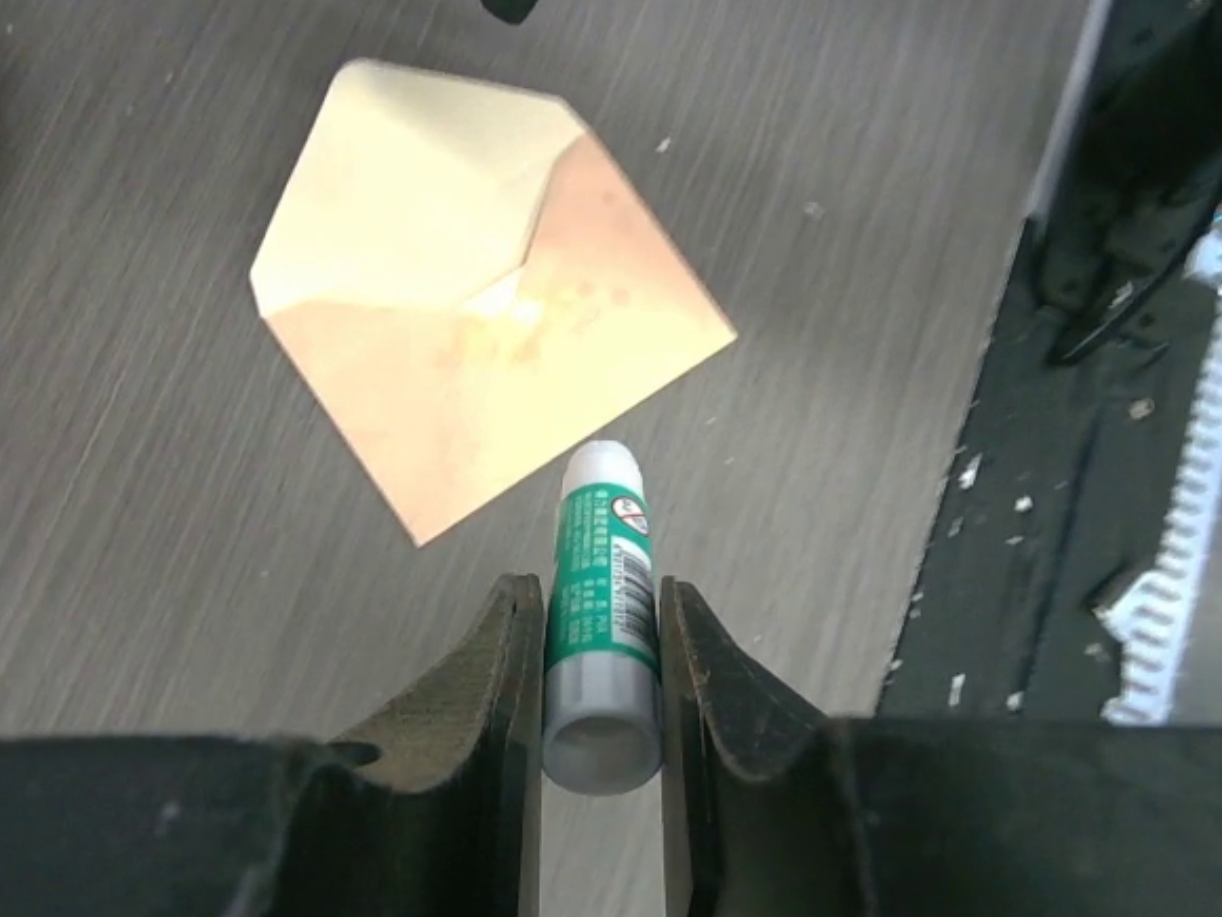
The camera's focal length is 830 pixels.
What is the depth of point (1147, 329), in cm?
38.0
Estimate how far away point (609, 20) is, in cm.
37.2
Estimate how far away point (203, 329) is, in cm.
32.8
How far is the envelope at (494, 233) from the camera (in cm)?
35.4
